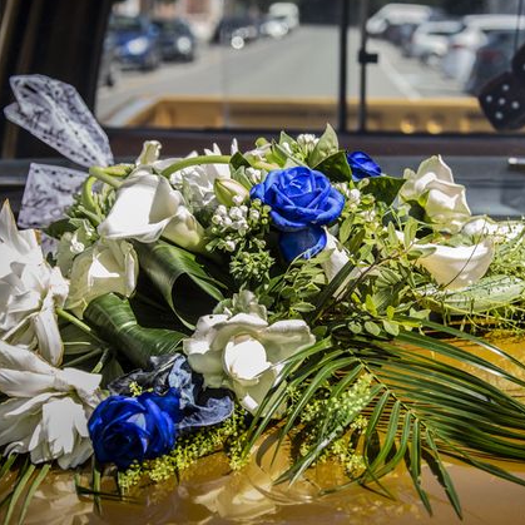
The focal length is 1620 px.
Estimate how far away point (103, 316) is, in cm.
171.1
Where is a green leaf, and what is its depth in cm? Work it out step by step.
Location: (128, 331)
Edges: (88, 307), (172, 352)
Apparent span = √((172 - 88)² + (352 - 307)²) = 95 px
True span ≈ 10.0 cm
Distance = focal length · true span / apparent span = 1620 · 10.0 / 95 = 170.5 cm
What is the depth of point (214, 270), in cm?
177.7
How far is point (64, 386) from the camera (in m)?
1.61
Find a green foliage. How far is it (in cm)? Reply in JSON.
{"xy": [419, 411], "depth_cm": 162.2}
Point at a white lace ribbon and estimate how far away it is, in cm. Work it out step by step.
Location: (59, 134)
Edges: (53, 79), (58, 218)
Apparent span = √((58 - 53)² + (218 - 79)²) = 139 px
True span ≈ 19.9 cm
Distance = focal length · true span / apparent span = 1620 · 19.9 / 139 = 231.9 cm
